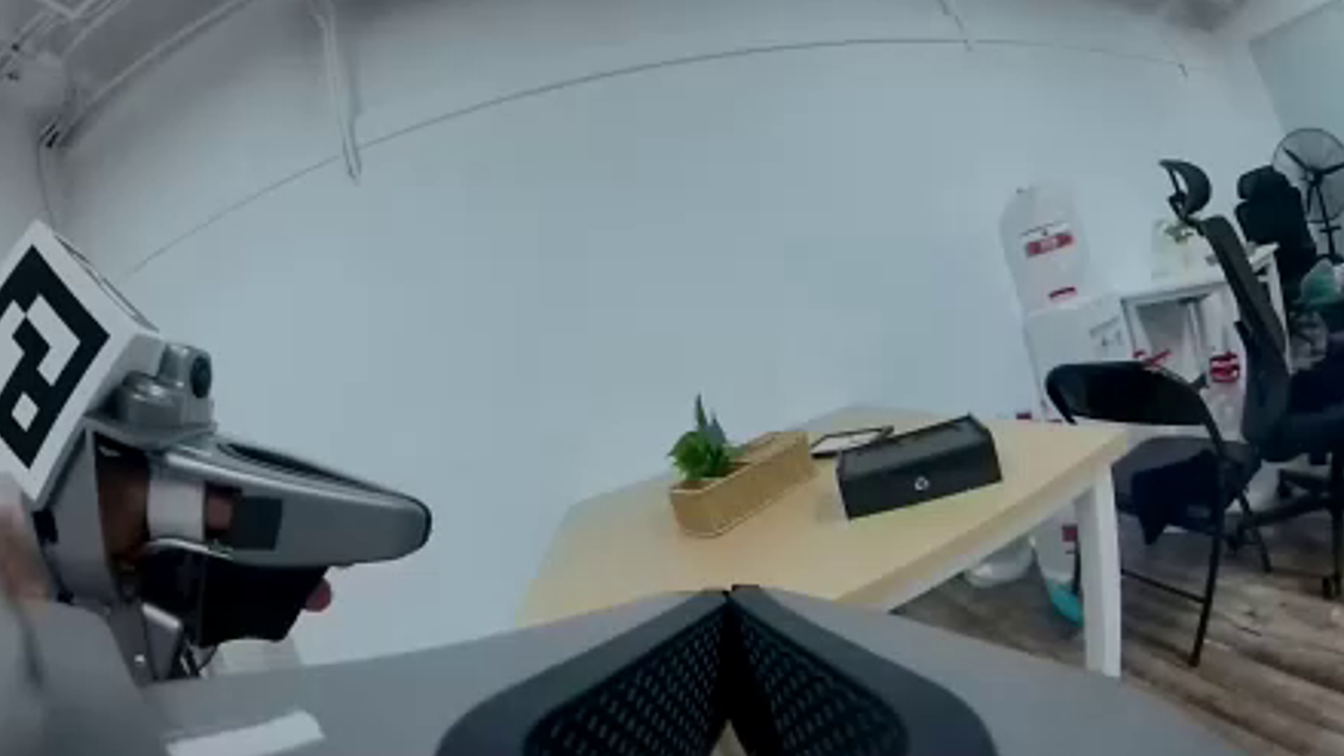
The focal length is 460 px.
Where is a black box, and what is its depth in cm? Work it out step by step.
Position in the image: (919, 463)
Opposite edges: (841, 484), (992, 447)
Span in the image = √((992 − 841)² + (484 − 447)²) = 155 px
Physical span ≈ 23.8 cm
Depth = focal length × physical span / span in the image = 460 × 23.8 / 155 = 70.6 cm
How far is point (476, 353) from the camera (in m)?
1.323
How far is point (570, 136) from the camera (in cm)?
139.8
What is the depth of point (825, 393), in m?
1.574
